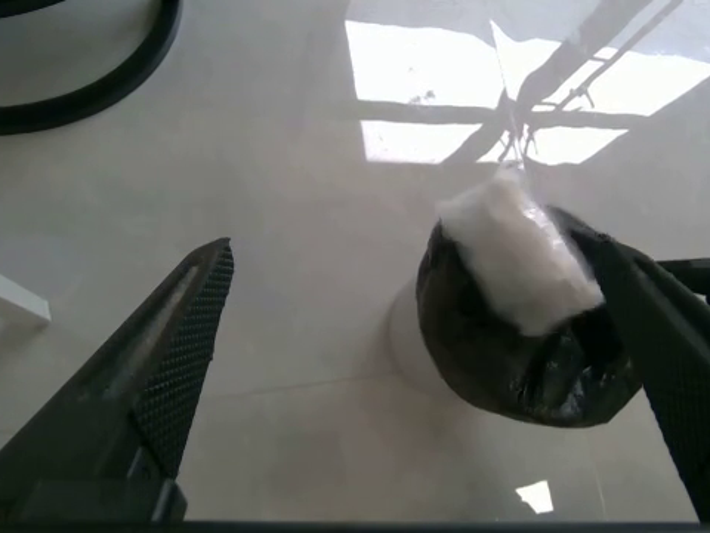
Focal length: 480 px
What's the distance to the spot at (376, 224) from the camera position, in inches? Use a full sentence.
The spot at (376, 224) lies at roughly 30.3 in from the camera.
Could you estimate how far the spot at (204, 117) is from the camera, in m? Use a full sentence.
The distance from the camera to the spot at (204, 117) is 0.746 m.
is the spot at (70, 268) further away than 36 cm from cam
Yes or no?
yes
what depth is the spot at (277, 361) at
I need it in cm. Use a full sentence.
In this image, the depth of the spot at (277, 361) is roughly 68.1 cm.
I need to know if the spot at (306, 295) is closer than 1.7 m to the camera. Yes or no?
yes
